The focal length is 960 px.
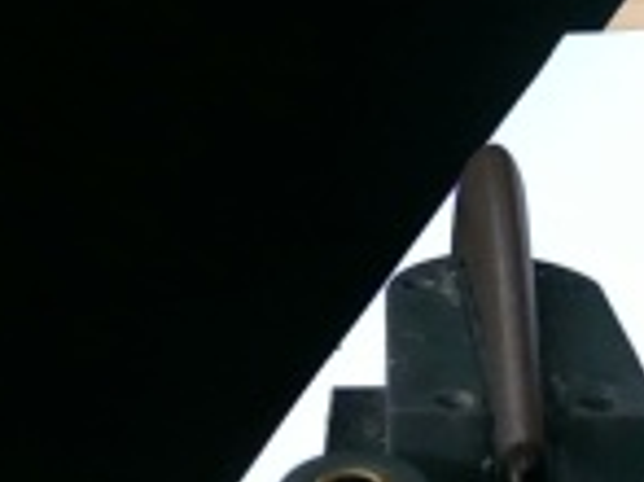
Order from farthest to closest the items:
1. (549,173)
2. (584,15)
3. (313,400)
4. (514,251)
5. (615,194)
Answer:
(584,15)
(313,400)
(549,173)
(615,194)
(514,251)

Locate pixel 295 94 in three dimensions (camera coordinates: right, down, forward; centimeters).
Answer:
(-3.1, -19.4, 128.5)

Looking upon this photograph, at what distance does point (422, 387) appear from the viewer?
0.283 feet

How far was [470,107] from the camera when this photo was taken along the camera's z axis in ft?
4.67

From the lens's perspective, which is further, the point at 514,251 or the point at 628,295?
the point at 628,295

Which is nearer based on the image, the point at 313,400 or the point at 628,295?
the point at 628,295

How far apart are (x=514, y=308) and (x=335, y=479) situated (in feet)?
0.09

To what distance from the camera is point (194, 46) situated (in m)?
1.21

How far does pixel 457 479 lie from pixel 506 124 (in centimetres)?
51.2

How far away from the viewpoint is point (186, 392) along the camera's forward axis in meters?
1.27

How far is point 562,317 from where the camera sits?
4.02 inches

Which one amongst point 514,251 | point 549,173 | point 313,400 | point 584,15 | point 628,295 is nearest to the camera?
point 514,251

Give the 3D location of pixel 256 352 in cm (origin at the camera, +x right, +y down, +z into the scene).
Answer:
(-8.6, 15.3, 130.9)

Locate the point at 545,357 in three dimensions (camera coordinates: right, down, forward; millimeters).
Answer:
(22, 11, 90)

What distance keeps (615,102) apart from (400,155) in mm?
876

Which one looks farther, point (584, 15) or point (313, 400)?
point (584, 15)

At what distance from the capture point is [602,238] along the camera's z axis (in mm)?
442

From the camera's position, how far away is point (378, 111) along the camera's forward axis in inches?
53.16

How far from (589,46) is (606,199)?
0.465ft

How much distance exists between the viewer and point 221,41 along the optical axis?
122.5cm

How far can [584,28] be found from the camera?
1.51m

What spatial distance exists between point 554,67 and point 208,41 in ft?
2.34

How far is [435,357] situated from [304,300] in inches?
48.86
